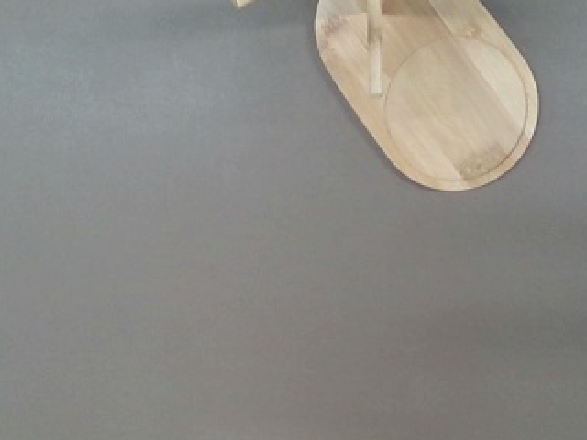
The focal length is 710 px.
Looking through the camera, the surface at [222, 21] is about 62 centimeters away.
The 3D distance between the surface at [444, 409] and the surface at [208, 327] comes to 23 centimeters.
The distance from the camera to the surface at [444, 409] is 64 centimeters.
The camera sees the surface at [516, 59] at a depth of 59 centimeters.
